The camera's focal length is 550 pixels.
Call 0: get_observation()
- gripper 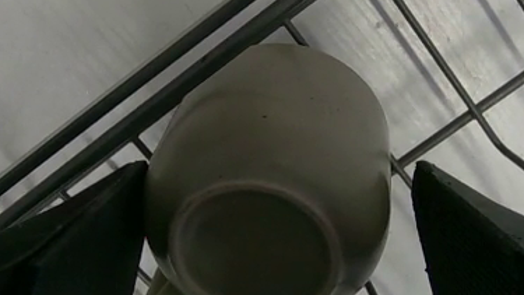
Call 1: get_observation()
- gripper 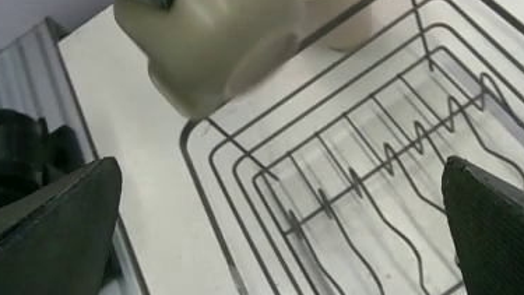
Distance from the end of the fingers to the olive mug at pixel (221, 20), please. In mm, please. approximately 65 mm
